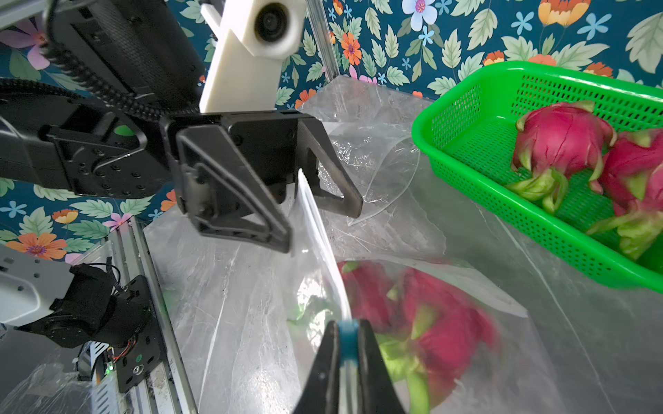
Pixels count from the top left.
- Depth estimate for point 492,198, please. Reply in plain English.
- Roughly 0.341 metres from the viewpoint.
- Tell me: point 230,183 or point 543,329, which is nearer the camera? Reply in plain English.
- Point 230,183 sits closer.
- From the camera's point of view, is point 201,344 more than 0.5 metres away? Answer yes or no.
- no
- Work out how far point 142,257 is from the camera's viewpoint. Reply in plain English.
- About 0.536 metres.
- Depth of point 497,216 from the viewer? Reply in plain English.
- I'd say 0.370 metres.
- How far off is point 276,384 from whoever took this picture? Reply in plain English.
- 0.323 metres or so.
